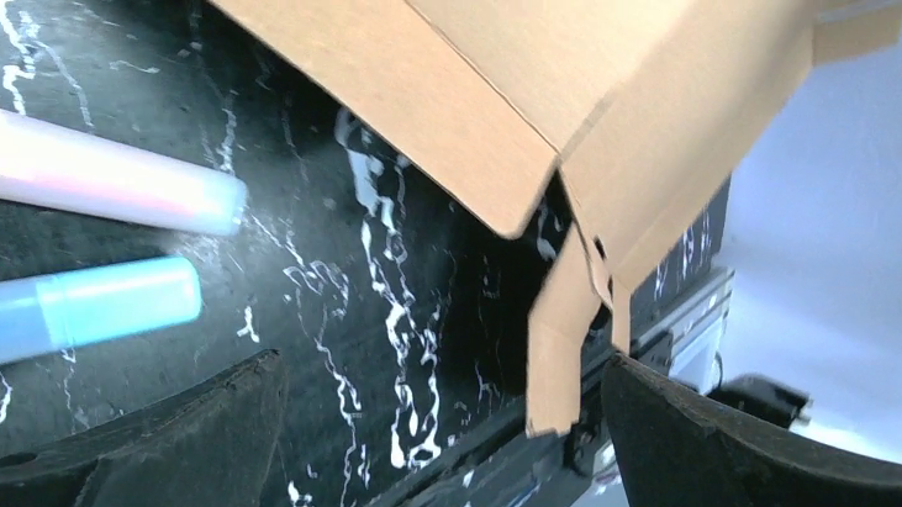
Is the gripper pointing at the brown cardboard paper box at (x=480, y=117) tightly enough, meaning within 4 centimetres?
Yes
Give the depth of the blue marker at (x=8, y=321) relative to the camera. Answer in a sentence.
From the viewpoint of this photo, the blue marker at (x=8, y=321) is 15.0 centimetres away.
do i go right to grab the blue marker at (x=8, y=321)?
No
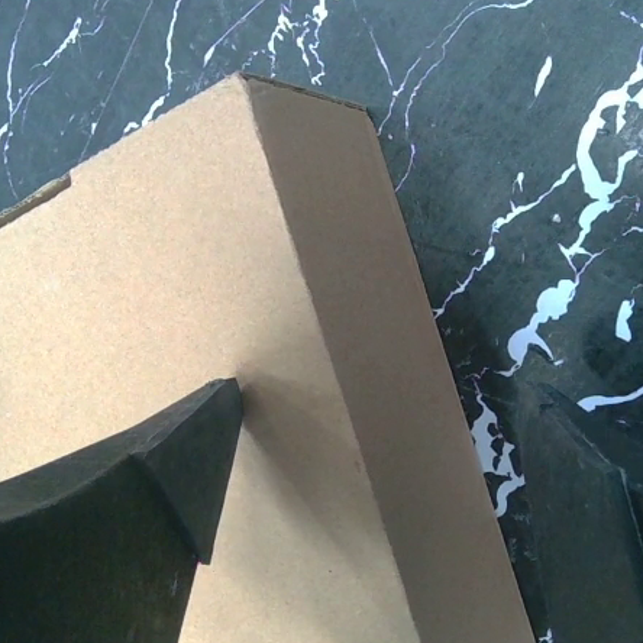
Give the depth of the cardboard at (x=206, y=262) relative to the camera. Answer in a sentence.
From the viewpoint of this photo, the cardboard at (x=206, y=262) is 14.6 centimetres away.
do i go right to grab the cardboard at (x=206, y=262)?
No
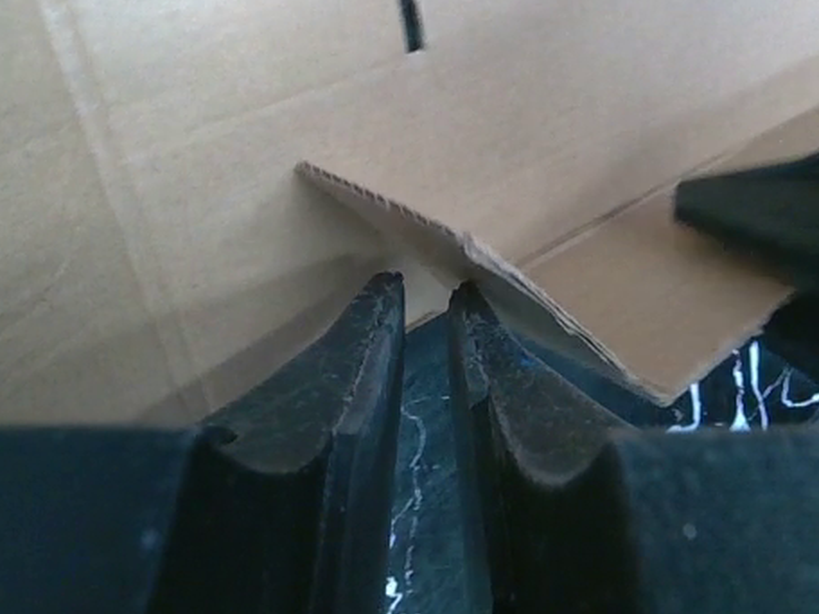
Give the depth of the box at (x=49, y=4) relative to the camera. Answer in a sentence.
From the viewpoint of this photo, the box at (x=49, y=4) is 11.9 centimetres away.
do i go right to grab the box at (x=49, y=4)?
No
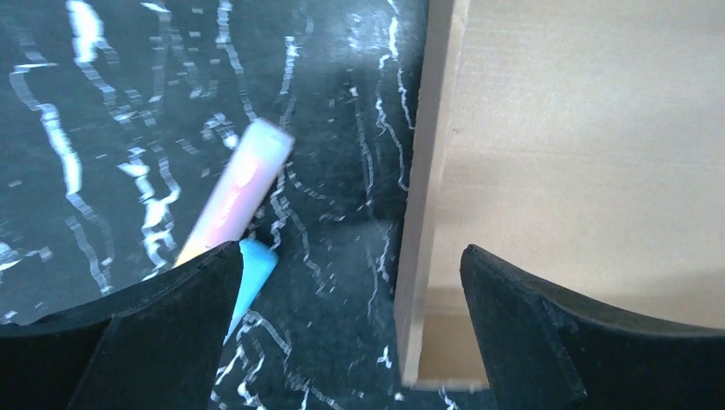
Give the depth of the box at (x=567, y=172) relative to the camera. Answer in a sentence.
From the viewpoint of this photo, the box at (x=567, y=172) is 19.3 centimetres away.
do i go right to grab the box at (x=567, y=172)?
Yes
